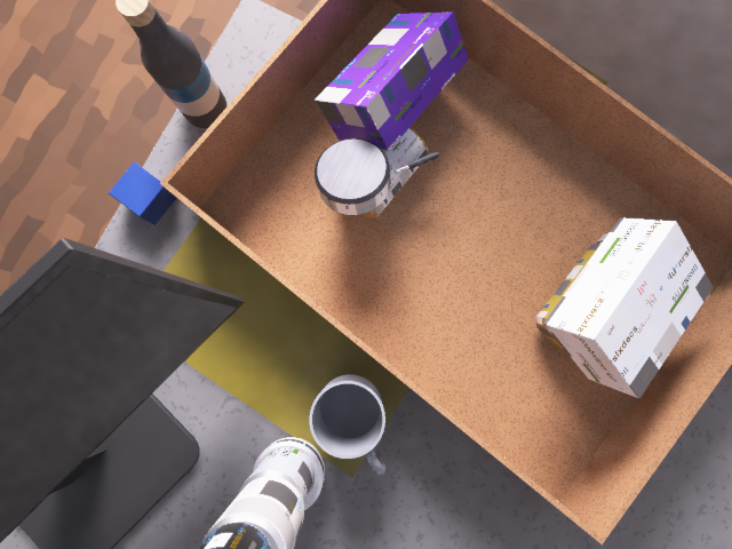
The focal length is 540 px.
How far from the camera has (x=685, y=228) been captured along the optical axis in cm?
70.8

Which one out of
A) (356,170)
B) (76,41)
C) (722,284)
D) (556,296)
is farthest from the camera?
(76,41)

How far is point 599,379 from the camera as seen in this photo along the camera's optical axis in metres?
0.582

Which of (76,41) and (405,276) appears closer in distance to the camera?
(405,276)

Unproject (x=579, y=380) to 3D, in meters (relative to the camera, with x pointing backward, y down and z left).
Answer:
(-0.684, 0.134, -0.270)

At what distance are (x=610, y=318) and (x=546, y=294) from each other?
18.6cm

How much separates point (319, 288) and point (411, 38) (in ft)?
1.051

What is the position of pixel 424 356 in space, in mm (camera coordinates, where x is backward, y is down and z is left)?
(-688, 104, -75)

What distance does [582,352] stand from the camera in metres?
0.553

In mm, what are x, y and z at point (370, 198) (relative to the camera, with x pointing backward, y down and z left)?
(-589, -83, -4)

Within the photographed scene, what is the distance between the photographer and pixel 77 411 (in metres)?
0.427

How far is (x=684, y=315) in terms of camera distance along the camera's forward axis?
22.21 inches

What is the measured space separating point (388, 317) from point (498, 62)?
0.359m

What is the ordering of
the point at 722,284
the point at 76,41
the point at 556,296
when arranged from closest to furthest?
the point at 556,296
the point at 722,284
the point at 76,41

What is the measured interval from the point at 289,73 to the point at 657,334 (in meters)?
0.510

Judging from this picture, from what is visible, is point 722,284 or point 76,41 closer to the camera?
point 722,284

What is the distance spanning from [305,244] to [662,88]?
76.8cm

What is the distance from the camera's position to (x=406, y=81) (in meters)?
0.602

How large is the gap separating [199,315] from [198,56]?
1.007 ft

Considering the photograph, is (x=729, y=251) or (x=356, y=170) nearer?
(x=356, y=170)

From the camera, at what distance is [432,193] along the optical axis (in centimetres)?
71.3

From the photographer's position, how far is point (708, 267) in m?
0.702

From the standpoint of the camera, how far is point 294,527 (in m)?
0.450
